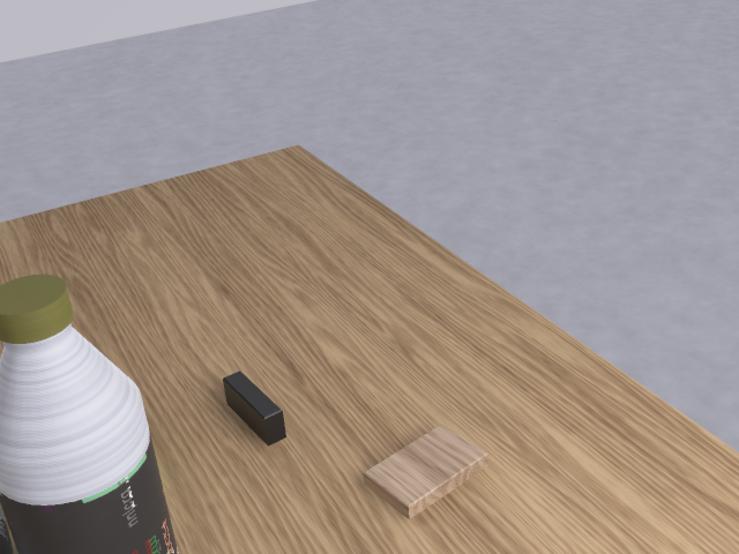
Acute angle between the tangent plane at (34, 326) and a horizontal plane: 90 deg
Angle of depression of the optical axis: 30 deg
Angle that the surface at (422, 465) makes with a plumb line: 90 deg
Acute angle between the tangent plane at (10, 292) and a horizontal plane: 0 deg
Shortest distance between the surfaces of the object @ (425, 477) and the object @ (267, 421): 2.6 in
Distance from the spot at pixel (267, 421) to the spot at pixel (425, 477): 4.0 in
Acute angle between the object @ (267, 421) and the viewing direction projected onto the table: 33 deg
